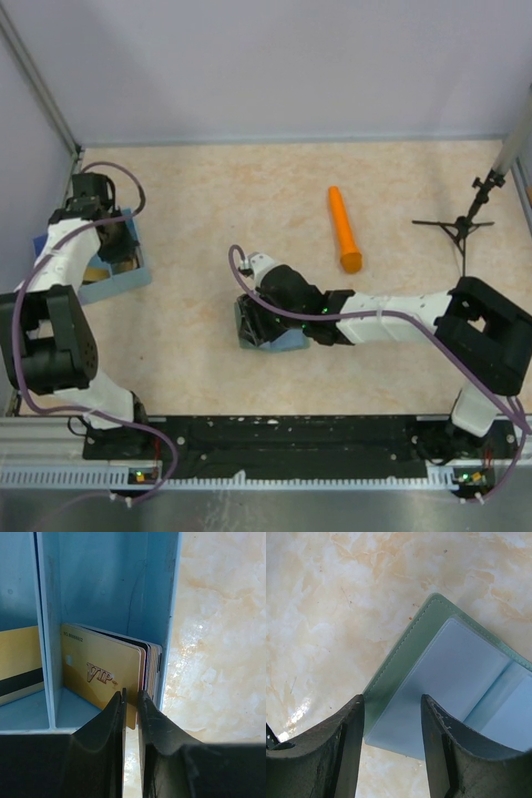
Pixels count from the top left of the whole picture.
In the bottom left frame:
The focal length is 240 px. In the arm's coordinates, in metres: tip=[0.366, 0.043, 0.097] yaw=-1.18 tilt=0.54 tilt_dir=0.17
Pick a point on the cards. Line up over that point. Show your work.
Cards: at (150, 670)
Going straight down, the gripper lands at: (131, 694)
Error right in the image ≈ 0.011 m
Error up in the image ≈ 0.015 m
Image right, in the arm's axes = (cos(yaw), sin(yaw)) = (cos(-1.18), sin(-1.18)) = (0.381, -0.925)
Image up, in the arm's axes = (-sin(yaw), cos(yaw)) = (0.925, 0.381)
Move = error right × image right + error up × image up = 0.011 × (0.381, -0.925) + 0.015 × (0.925, 0.381) = (0.018, -0.004) m
New position = tip + move = (0.366, 0.043) + (0.018, -0.004) = (0.384, 0.039) m
Length of the move = √(0.018² + (-0.004)²) = 0.018 m
Lined up already (within 0.02 m)? 0.018 < 0.02, so yes
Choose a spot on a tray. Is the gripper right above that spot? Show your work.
Tray: at (50, 615)
Going straight down, the gripper lands at: (131, 694)
Error right in the image ≈ -0.047 m
Error up in the image ≈ 0.048 m
Image right, in the arm's axes = (cos(yaw), sin(yaw)) = (cos(-1.18), sin(-1.18)) = (0.381, -0.925)
Image up, in the arm's axes = (-sin(yaw), cos(yaw)) = (0.925, 0.381)
Move = error right × image right + error up × image up = -0.047 × (0.381, -0.925) + 0.048 × (0.925, 0.381) = (0.026, 0.062) m
New position = tip + move = (0.366, 0.043) + (0.026, 0.062) = (0.392, 0.105) m
Length of the move = √(0.026² + 0.062²) = 0.067 m
Lined up (within 0.02 m)? 0.067 ≥ 0.02, so no
